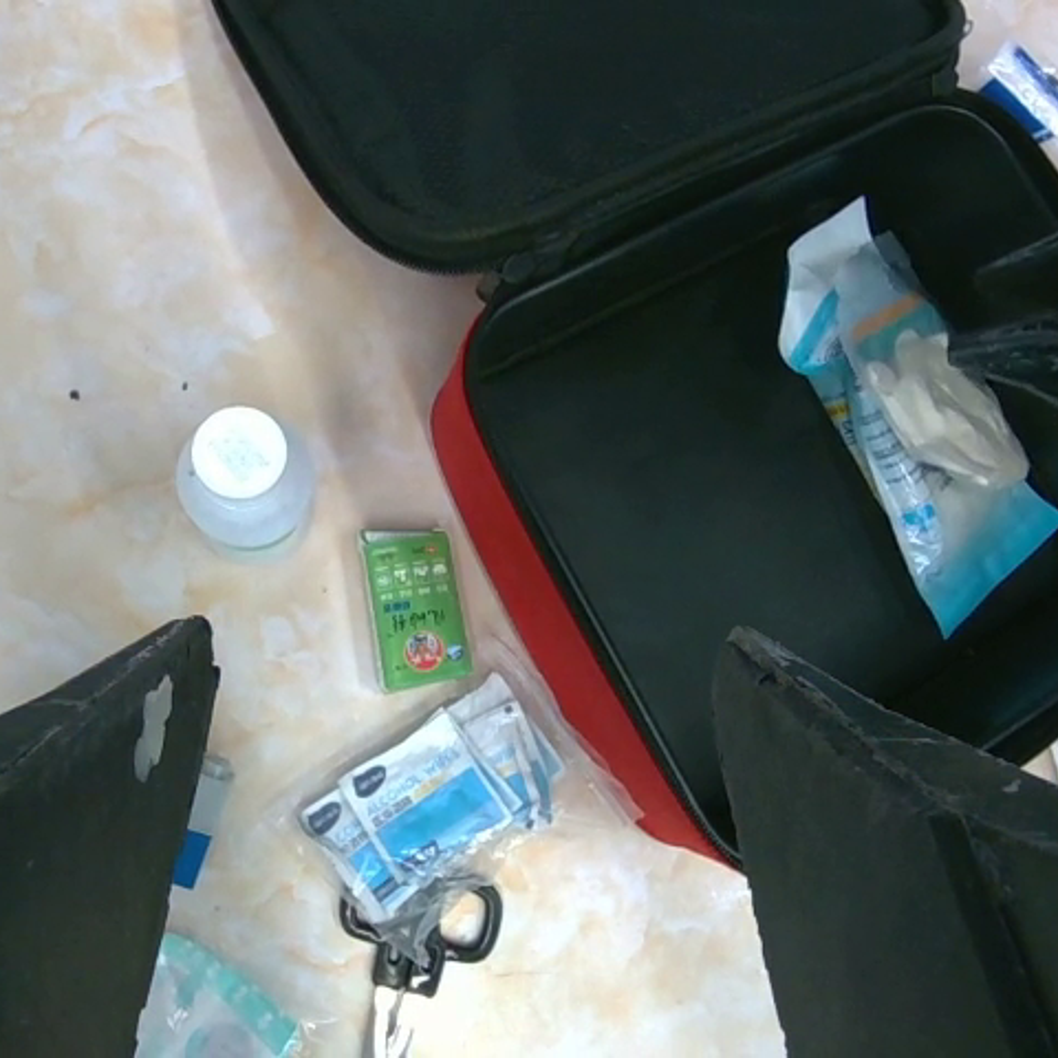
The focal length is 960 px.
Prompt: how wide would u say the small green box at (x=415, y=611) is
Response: Roughly 3.4 cm.

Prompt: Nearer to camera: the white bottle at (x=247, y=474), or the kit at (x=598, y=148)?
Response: The white bottle.

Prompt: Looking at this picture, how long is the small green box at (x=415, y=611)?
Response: Roughly 6.0 cm.

